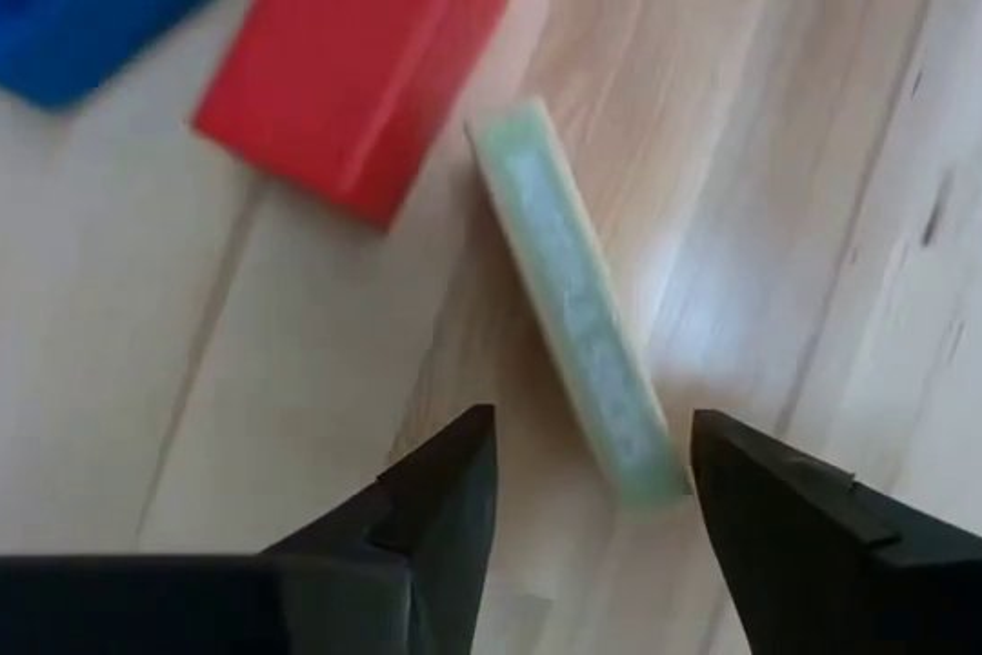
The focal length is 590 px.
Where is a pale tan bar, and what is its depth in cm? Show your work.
Position in the image: (579, 299)
Endpoints: (502, 110), (654, 507)
Apparent span = √((654 - 502)² + (507 - 110)²) = 425 px
Real span ≈ 7.3 cm
Distance = focal length × real span / apparent span = 590 × 7.3 / 425 = 10.1 cm
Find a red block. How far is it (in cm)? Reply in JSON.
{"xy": [355, 82], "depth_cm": 9.6}
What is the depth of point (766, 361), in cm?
12.6
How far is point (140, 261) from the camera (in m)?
0.124
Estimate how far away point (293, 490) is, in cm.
12.4
